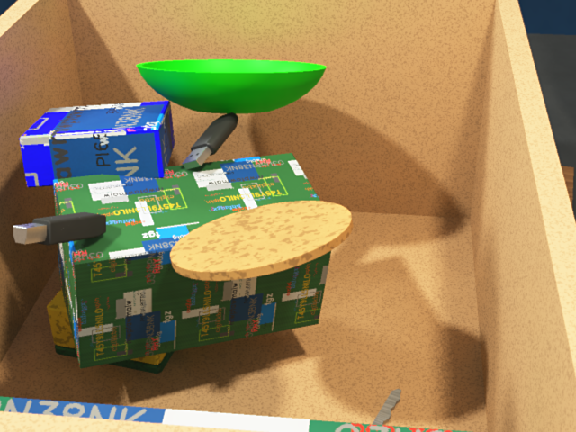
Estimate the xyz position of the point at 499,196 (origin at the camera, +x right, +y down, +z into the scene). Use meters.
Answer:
(0.114, -0.010, 0.481)

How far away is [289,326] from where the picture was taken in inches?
19.64

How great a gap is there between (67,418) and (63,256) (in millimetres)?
223

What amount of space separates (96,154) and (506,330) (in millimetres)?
226

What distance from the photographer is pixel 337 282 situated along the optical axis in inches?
22.96

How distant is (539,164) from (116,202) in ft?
0.69

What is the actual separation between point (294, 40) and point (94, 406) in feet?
0.98

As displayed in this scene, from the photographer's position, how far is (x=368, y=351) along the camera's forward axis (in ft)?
1.73

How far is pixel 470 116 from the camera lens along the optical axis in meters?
0.60

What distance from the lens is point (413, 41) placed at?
57.8 cm

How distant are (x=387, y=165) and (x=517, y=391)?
275 mm

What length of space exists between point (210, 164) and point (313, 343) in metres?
0.13

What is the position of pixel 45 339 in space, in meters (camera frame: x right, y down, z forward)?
(-0.144, 0.074, 0.540)

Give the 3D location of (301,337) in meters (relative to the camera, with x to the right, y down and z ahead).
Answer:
(0.008, 0.073, 0.538)

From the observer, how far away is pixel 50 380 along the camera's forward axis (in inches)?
20.10

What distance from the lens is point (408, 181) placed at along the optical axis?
634 millimetres

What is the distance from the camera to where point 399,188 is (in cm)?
63.8

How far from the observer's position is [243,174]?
19.21 inches
